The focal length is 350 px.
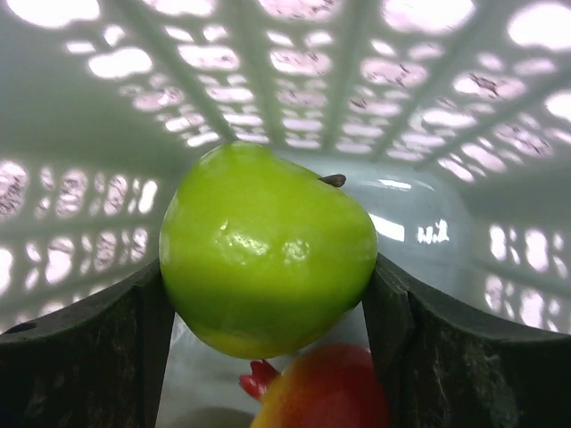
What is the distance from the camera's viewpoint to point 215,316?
0.343ft

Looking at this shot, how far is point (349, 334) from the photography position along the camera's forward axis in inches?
7.06

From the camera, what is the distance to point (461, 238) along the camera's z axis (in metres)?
0.178

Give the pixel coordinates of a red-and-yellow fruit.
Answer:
(326,392)

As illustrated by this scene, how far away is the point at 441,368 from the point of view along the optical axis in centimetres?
7.2

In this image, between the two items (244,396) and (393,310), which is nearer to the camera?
(393,310)

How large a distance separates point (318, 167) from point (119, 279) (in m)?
0.112

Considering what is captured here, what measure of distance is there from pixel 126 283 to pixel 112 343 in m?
0.025

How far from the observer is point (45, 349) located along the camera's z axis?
61 millimetres

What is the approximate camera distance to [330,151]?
17.3cm

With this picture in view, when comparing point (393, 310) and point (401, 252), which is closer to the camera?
point (393, 310)

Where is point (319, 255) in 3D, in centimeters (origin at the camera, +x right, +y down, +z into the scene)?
(1.0, 1.2, 10.3)

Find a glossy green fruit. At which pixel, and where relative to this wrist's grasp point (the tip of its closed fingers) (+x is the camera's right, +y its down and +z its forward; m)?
(268, 250), offset (0.001, -0.009, -0.051)

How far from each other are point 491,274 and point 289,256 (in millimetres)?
130

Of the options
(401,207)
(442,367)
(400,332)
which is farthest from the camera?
(401,207)

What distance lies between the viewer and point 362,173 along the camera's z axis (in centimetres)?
18.0

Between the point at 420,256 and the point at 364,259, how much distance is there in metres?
0.077

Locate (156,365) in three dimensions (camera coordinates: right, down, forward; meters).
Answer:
(-0.042, 0.049, 0.113)

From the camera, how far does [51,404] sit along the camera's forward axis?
2.51 inches
